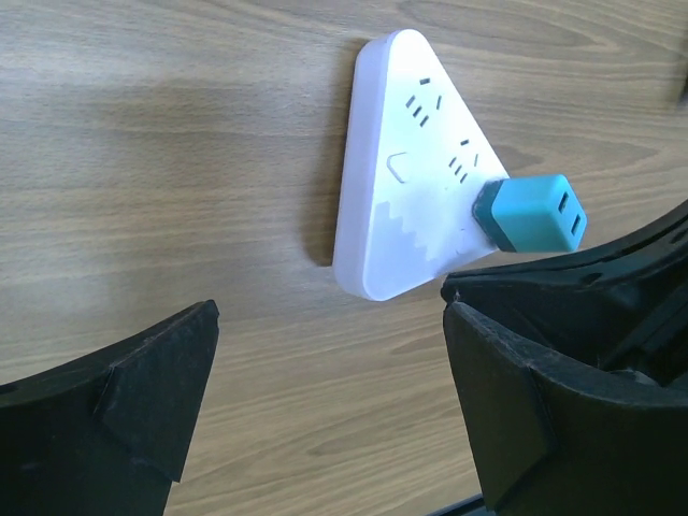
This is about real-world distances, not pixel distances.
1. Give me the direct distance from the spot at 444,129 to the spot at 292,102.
8 cm
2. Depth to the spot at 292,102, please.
22 cm
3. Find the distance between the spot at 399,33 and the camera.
20 cm
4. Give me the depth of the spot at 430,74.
21 cm
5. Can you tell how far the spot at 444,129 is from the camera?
22 cm
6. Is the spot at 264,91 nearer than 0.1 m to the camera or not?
no
